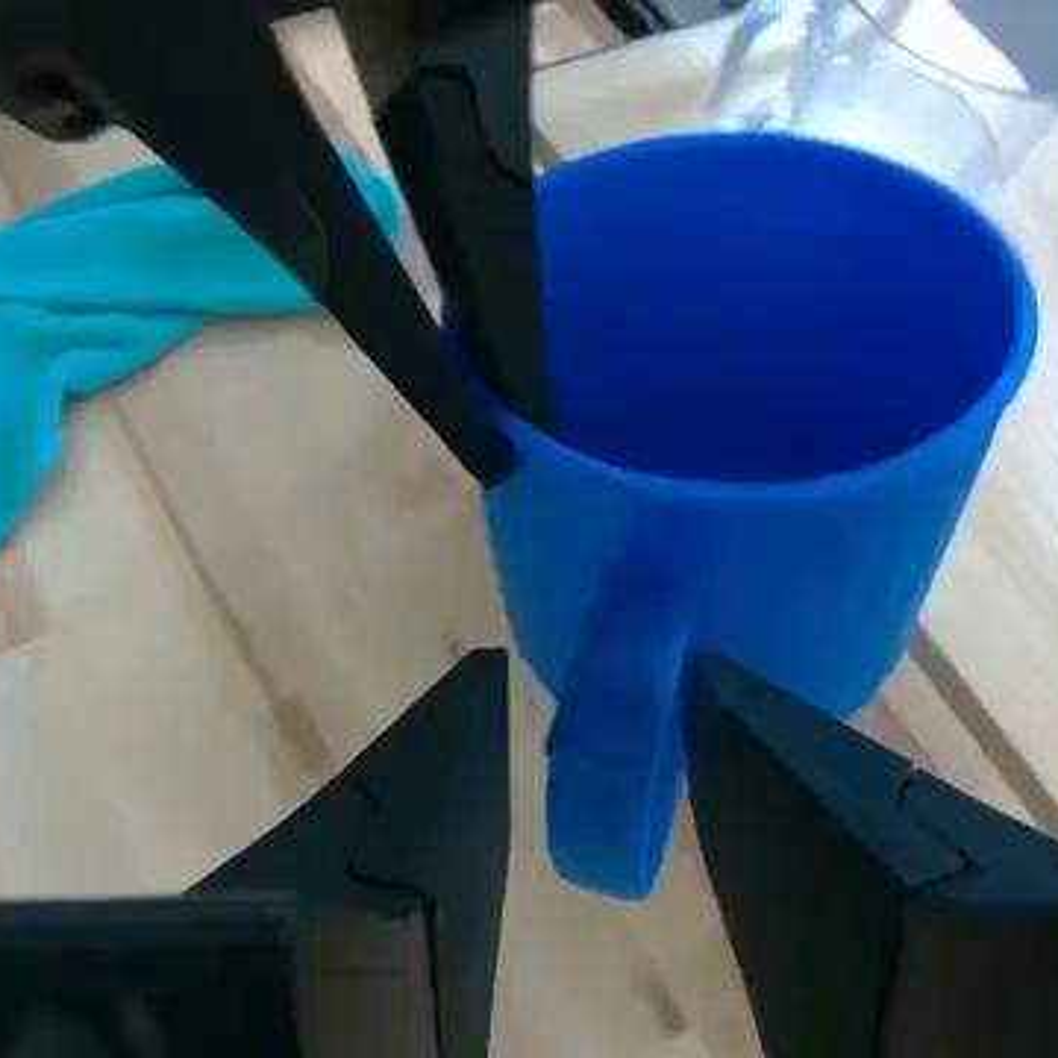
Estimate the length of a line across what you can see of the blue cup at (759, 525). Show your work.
Actual size ≈ 6.2 cm
Edge pixels: (503, 482), (938, 556)
Size in the image = √((938 - 503)² + (556 - 482)²) = 441 px
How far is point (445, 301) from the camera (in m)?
0.134
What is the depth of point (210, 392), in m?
0.416
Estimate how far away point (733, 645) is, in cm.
13.5
